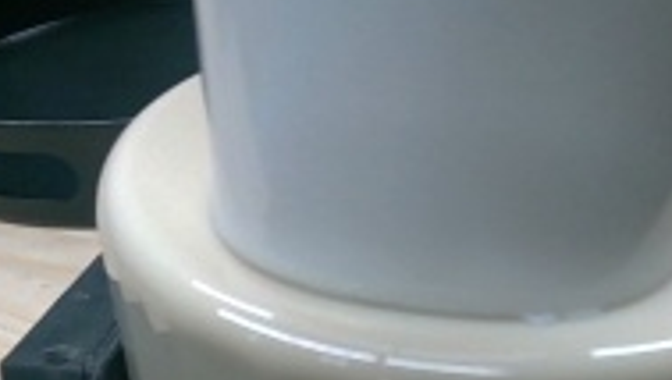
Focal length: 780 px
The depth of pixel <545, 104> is 5.0 centimetres.
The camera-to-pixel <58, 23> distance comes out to 45.8 centimetres.
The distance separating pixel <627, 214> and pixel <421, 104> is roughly 1.7 centimetres.
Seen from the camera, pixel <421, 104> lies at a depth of 5.0 centimetres.
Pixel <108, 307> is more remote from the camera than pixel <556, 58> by 3.3 centimetres.
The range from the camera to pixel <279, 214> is 5.7 centimetres.
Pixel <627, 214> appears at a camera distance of 5.4 centimetres.
